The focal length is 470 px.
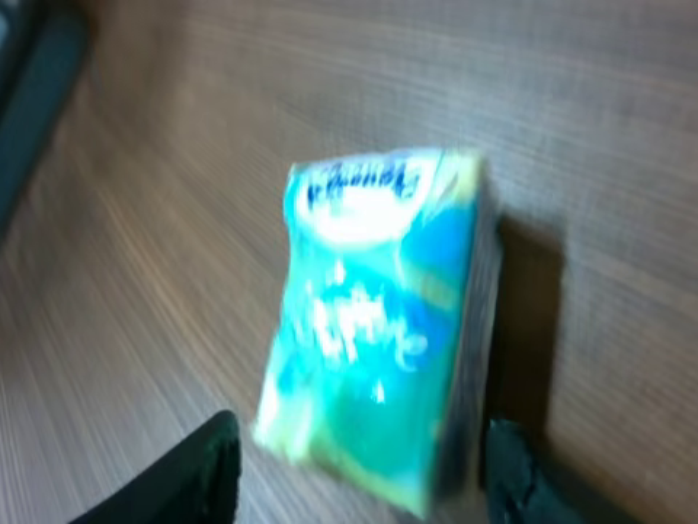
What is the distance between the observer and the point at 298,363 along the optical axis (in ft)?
0.353

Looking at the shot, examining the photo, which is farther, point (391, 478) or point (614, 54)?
point (614, 54)

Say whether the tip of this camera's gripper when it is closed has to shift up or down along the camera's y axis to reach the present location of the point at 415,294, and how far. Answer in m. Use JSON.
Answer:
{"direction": "up", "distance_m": 0.028}

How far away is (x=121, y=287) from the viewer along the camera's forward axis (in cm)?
22.9

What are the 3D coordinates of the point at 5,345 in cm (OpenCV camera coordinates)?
(-21.3, 5.2, 29.6)

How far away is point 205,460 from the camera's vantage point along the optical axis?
0.075 m

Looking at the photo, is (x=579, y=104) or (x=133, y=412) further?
(x=133, y=412)

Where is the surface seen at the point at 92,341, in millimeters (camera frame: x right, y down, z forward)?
(-124, 38, 231)

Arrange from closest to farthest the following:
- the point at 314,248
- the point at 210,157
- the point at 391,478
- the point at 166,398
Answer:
the point at 391,478, the point at 314,248, the point at 166,398, the point at 210,157

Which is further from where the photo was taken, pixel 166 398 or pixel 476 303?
pixel 166 398

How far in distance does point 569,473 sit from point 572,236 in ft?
0.197

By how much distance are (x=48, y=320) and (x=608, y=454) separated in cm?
28.1

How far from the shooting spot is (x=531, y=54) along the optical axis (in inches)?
5.02

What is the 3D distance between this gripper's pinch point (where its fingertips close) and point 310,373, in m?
0.018

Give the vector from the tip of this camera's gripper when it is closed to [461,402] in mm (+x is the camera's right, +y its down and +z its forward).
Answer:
(21, -6, 1)

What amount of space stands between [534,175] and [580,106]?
2.0cm

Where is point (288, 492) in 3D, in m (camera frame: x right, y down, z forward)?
(-0.018, 0.068, 0.139)

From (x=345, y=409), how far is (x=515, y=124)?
0.282 feet

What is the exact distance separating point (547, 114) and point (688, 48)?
0.105 ft

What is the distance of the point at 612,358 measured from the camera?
9.8cm

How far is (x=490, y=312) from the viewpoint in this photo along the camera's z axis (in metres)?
0.109

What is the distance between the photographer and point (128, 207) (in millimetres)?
244

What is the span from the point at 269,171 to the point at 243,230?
25mm

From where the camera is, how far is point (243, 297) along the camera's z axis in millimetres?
173

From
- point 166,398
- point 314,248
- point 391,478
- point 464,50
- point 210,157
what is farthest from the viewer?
point 210,157

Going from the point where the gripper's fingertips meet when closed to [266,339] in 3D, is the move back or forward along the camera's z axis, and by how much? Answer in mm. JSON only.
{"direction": "forward", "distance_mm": 66}

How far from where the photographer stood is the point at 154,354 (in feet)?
0.649
